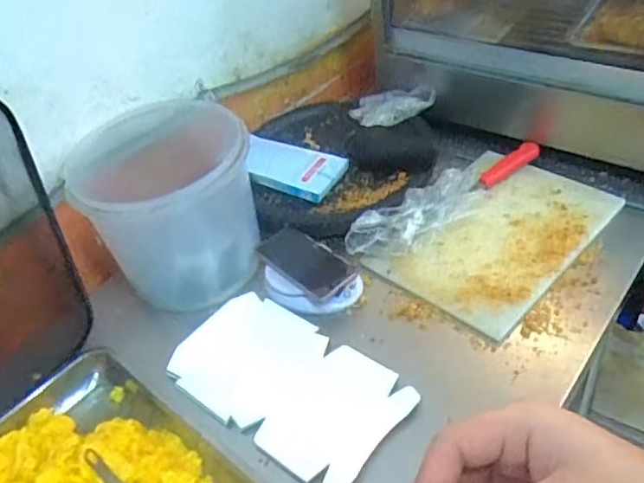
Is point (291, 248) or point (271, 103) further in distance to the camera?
point (271, 103)

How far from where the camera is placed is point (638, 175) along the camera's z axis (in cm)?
99.7

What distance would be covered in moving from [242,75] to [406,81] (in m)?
0.311

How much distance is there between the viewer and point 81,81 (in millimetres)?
909

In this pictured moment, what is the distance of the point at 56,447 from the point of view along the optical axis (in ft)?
2.555

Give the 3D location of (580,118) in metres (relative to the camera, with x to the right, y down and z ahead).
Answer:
(0.420, -0.200, 1.015)

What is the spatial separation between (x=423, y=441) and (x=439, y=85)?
64.9cm

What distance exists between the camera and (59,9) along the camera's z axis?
0.864m

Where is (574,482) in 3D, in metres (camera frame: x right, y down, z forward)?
(0.111, 0.106, 0.275)

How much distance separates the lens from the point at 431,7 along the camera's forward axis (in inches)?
49.69

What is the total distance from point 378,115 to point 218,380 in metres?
0.584

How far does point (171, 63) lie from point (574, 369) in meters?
0.752

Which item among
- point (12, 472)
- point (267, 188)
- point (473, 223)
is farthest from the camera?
point (267, 188)

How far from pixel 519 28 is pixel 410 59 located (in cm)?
28.2

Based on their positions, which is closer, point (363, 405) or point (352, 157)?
point (363, 405)

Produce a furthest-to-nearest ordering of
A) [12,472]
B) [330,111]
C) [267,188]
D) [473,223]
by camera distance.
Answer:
[330,111] > [267,188] > [473,223] > [12,472]

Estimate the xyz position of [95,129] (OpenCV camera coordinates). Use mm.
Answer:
(-340, -168, 937)

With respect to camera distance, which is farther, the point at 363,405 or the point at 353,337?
the point at 353,337

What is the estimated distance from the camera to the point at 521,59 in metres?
1.027

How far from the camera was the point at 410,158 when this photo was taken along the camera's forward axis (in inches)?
44.14

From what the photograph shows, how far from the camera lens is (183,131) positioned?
1.003m

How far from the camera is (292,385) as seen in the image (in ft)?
2.674

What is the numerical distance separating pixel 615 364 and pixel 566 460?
3.700 ft
